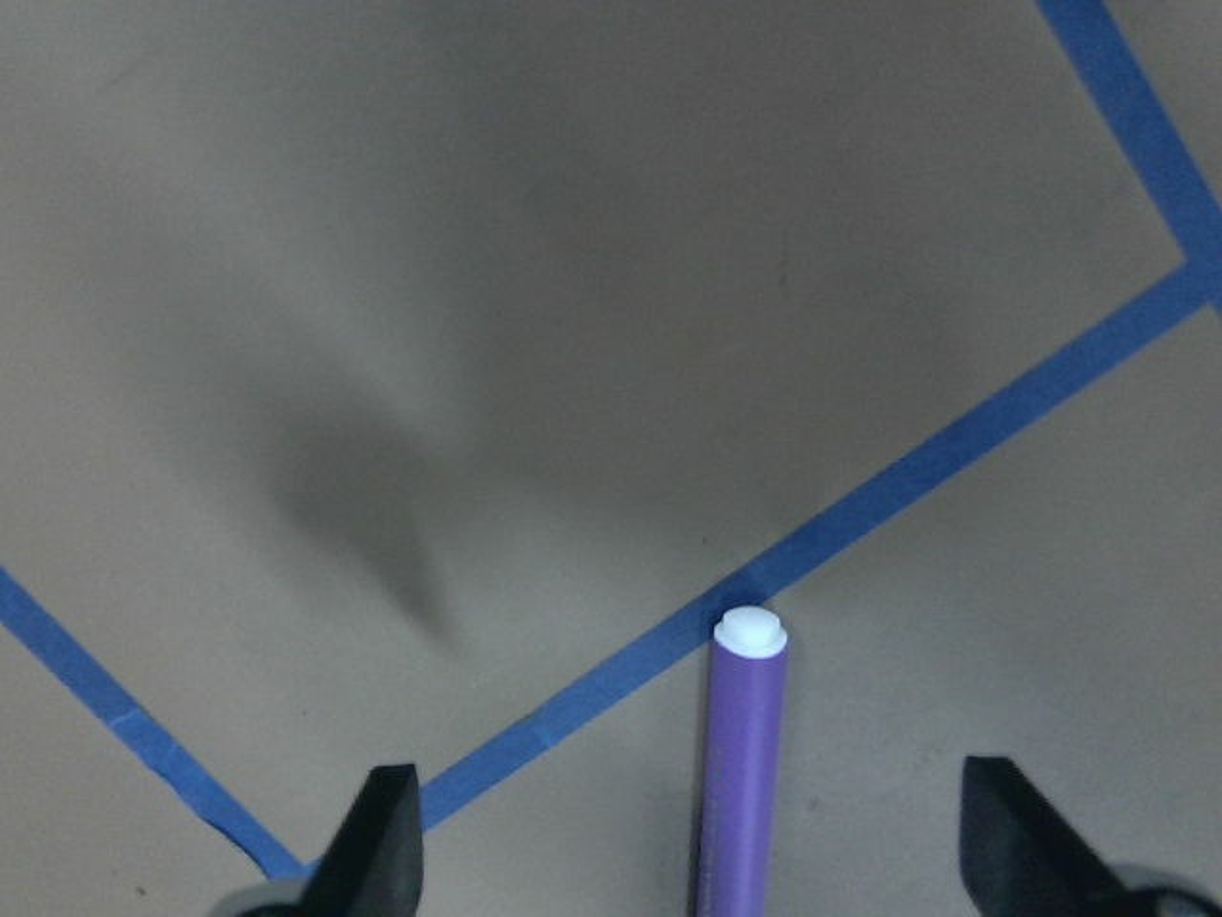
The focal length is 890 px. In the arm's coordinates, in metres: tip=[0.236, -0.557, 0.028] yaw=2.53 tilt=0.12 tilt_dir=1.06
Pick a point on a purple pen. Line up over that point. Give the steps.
Purple pen: pixel (749, 639)
Spot straight below the gripper: (671, 683)
Error right in the image ≈ 0.015 m
Error up in the image ≈ 0.015 m
Image right, in the arm's axes = (cos(yaw), sin(yaw)) = (cos(2.53), sin(2.53)) = (-0.819, 0.574)
Image up, in the arm's axes = (-sin(yaw), cos(yaw)) = (-0.574, -0.819)
Move = error right × image right + error up × image up = 0.015 × (-0.819, 0.574) + 0.015 × (-0.574, -0.819) = (-0.021, -0.004) m
Target = tip + move = (0.236, -0.557) + (-0.021, -0.004) = (0.215, -0.561) m
Distance to move = √((-0.021)² + (-0.004)²) = 0.021 m
Lined up before moving (within 0.02 m)? 0.021 ≥ 0.02, so no
